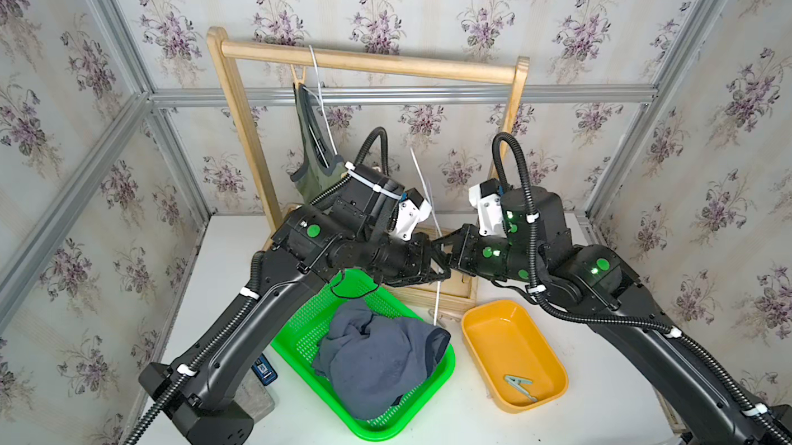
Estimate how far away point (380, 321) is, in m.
0.865
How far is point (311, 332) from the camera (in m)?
0.974
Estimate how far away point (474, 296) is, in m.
0.997
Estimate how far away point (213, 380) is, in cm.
41.5
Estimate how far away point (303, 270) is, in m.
0.438
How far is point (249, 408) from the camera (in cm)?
83.2
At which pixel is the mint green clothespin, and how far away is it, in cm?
(517, 382), 88.5 cm
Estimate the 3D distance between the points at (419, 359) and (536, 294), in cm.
39.3
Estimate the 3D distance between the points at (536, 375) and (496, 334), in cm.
12.5
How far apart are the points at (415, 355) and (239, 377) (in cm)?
44.8
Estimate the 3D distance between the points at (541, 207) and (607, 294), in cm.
12.0
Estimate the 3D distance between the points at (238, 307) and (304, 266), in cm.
8.4
